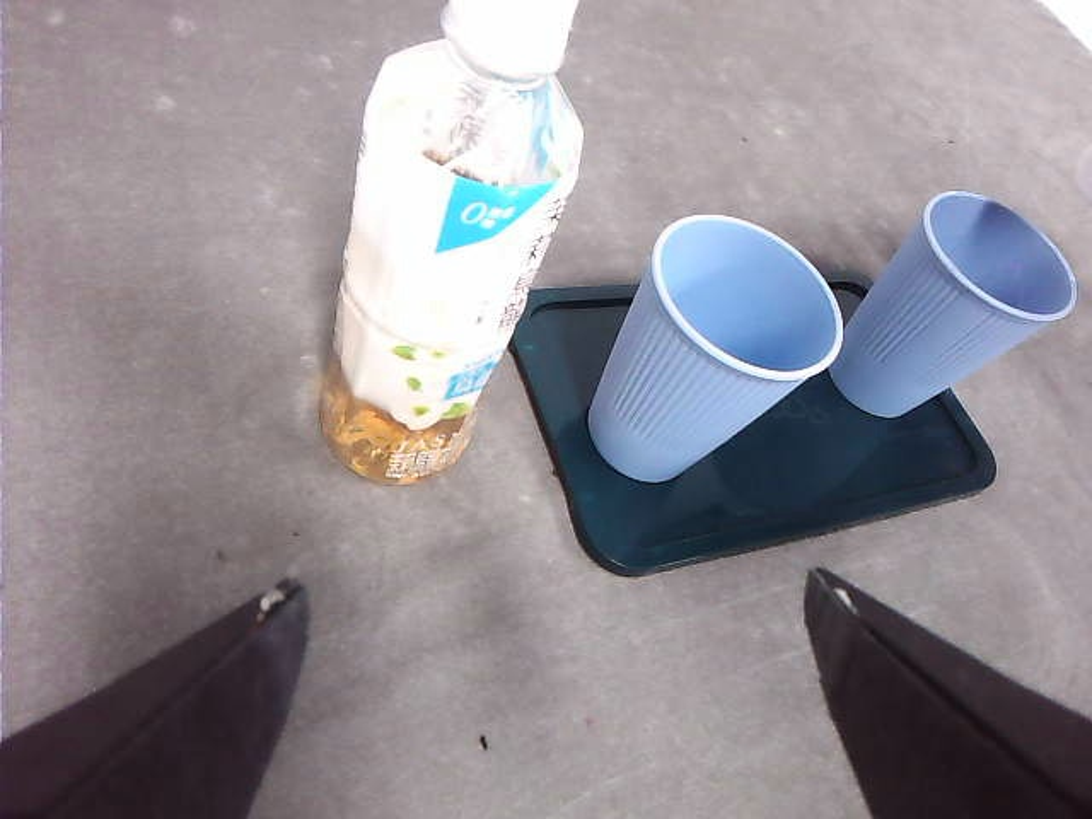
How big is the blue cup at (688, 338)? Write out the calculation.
Physical size ≈ 11.6 cm
Edge pixels: (589, 412), (802, 256)
Size in pixels = √((802 − 589)² + (412 − 256)²) = 264 px
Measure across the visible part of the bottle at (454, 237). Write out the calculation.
Physical size ≈ 5.9 cm
Edge pixels: (351, 222), (543, 251)
Size in pixels = √((543 − 351)² + (251 − 222)²) = 194 px
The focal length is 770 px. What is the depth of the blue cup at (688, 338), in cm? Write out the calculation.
Distance = focal length × physical size / size in pixels = 770 × 11.6 / 264 = 33.8 cm
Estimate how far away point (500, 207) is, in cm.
20.8
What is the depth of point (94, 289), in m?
0.342
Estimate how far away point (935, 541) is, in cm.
41.2
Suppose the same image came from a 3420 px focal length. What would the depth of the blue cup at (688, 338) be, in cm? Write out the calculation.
Distance = focal length × physical size / size in pixels = 3420 × 11.6 / 264 = 150.3 cm
